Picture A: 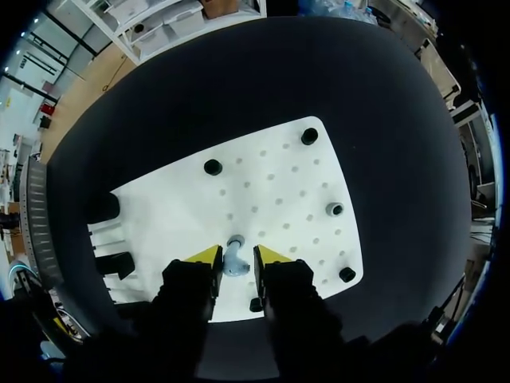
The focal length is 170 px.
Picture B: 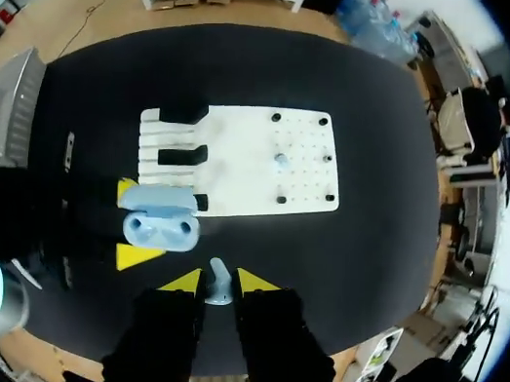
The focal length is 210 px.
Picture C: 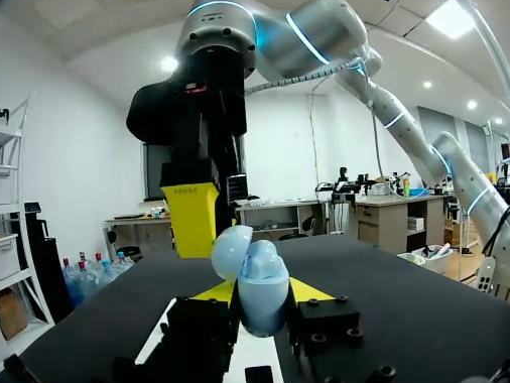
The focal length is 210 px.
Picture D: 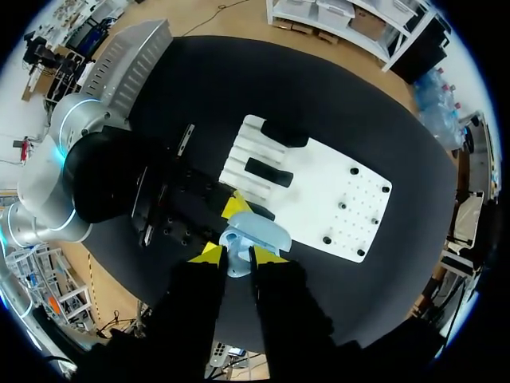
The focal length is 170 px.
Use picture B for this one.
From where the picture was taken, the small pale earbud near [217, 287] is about 0.095 metres away.
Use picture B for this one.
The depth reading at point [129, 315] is 0.248 metres.
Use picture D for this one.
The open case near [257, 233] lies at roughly 0.110 metres from the camera.
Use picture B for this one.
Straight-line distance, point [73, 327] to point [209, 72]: 0.547 metres.
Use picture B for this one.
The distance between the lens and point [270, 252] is 0.295 metres.
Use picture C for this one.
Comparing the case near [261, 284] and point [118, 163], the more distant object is point [118, 163].
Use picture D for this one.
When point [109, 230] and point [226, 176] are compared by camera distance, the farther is point [109, 230].
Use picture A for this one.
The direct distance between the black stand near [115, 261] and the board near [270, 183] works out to 0.162 metres.
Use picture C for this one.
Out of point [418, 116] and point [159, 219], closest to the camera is point [159, 219].
